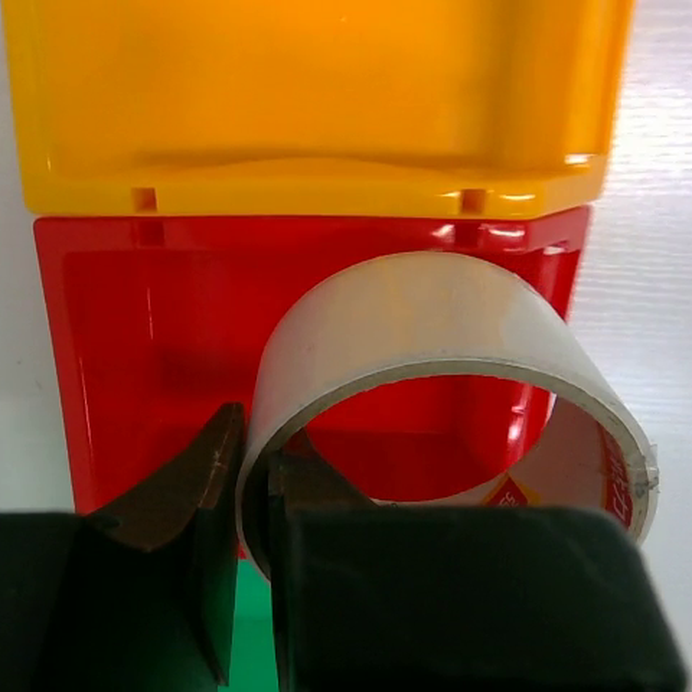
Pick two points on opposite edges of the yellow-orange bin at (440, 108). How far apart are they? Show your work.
Actual size: about 17.5 cm
Opposite edges: (15, 109), (613, 109)
Size in pixels = 613 - 15 = 598 px
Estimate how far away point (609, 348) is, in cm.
24.5
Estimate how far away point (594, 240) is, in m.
0.228
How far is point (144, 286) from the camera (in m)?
0.243
